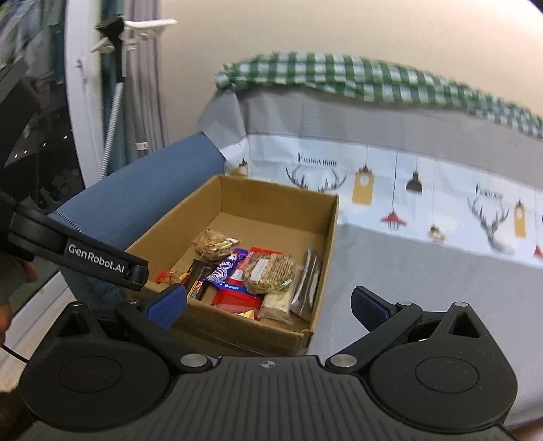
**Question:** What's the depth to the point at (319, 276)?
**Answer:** 40.0 cm

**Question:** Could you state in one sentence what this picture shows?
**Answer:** The picture shows a black gripper in front of an open cardboard box containing assorted packaged items on a grey surface.

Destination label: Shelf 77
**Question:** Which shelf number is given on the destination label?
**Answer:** Shelf 77

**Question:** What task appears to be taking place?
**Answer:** Handling packaged items in a box

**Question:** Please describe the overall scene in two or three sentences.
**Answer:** An open cardboard box holding several colorful packaged items sits on a grey surface, with black gripper jaws in the foreground. Another black device with white lettering extends in from the left. Behind the surface are a wall panel with decorative pictures and a green and white checkered cloth.

